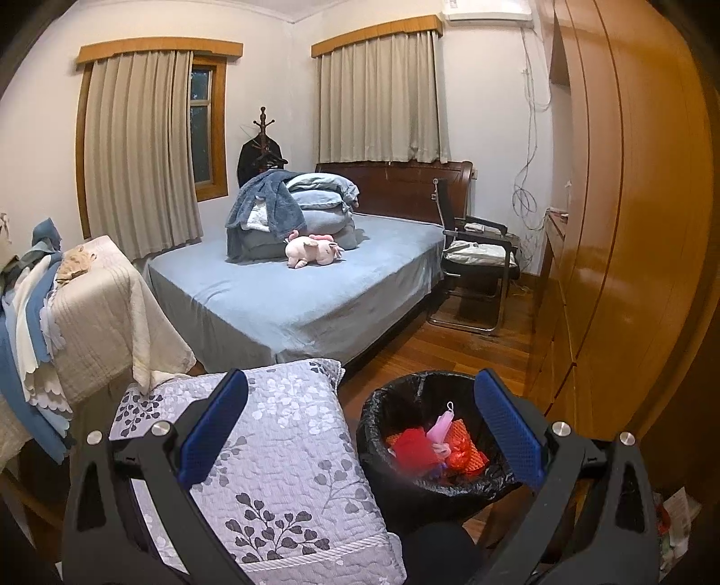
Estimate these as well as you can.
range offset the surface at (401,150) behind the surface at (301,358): 1.39 m
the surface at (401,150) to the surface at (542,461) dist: 2.69 m
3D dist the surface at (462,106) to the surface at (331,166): 1.53 m
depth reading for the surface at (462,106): 1.96 m
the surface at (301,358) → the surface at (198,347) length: 0.82 m
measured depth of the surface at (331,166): 2.80 m
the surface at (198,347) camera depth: 1.35 m
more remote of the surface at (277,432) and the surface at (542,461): The surface at (277,432)
